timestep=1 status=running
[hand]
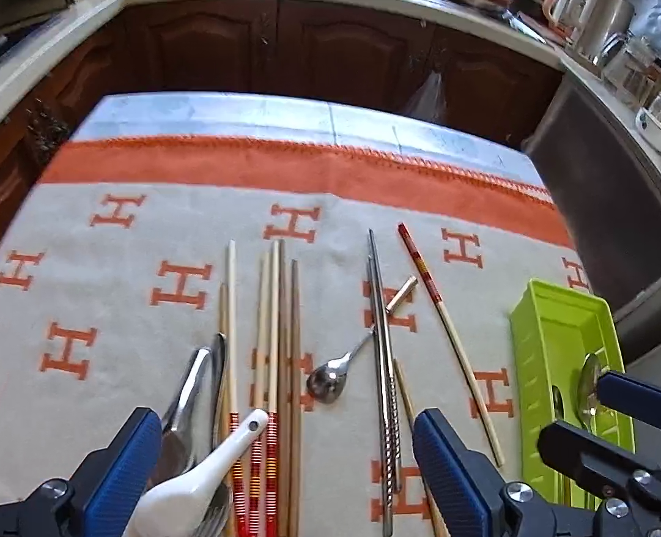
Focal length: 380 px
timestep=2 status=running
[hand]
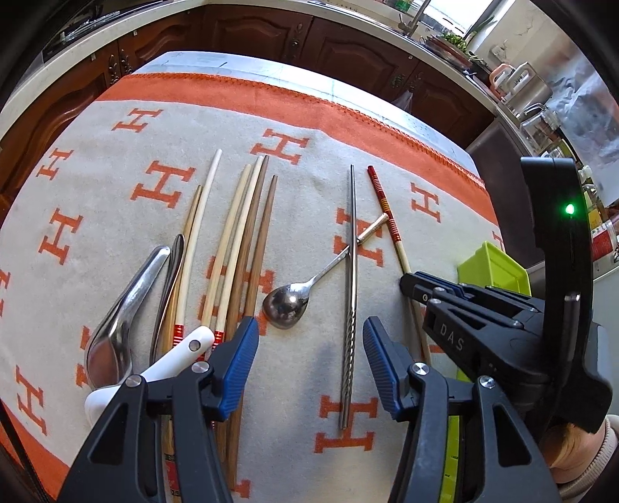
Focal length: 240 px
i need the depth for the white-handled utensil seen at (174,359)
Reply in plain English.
Looks like 11.1 centimetres.
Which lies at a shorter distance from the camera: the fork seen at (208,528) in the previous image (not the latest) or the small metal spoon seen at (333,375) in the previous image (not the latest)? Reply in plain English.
The fork is the nearer one.
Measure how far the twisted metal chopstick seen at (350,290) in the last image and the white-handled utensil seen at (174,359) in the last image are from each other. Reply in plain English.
Estimated: 12.9 centimetres.
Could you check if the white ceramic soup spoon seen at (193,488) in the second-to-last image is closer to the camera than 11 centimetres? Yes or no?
no
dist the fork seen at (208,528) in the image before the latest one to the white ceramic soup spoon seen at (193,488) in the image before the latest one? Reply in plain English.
Just about 3.4 centimetres.
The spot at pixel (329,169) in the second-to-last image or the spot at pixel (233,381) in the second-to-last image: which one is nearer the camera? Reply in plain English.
Going with the spot at pixel (233,381) in the second-to-last image.
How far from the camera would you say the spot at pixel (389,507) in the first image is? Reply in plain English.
It's about 21.8 centimetres away.
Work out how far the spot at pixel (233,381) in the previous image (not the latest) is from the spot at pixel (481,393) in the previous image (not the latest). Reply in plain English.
Best guess: 20.0 centimetres.
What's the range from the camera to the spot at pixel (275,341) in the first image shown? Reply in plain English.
Estimated at 27.4 centimetres.
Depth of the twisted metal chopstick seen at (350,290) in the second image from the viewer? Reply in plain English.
The twisted metal chopstick seen at (350,290) in the second image sits about 17.4 centimetres away.
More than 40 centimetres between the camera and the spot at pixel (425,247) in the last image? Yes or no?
no
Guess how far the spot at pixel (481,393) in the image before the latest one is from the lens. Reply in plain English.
Approximately 28.4 centimetres.
